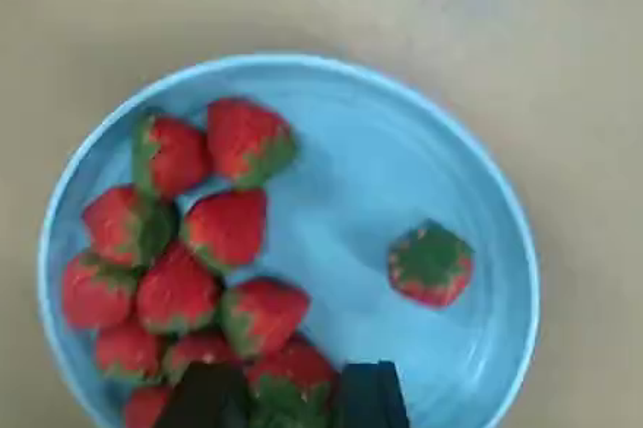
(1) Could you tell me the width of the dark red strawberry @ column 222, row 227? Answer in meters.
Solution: It's about 0.03 m across.
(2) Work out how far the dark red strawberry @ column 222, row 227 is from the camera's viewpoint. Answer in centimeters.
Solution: The dark red strawberry @ column 222, row 227 sits about 21 cm away.
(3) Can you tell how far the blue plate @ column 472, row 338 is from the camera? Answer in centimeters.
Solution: It's roughly 24 cm from the lens.
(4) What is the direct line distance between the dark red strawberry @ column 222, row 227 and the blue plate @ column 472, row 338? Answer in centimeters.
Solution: Approximately 12 cm.
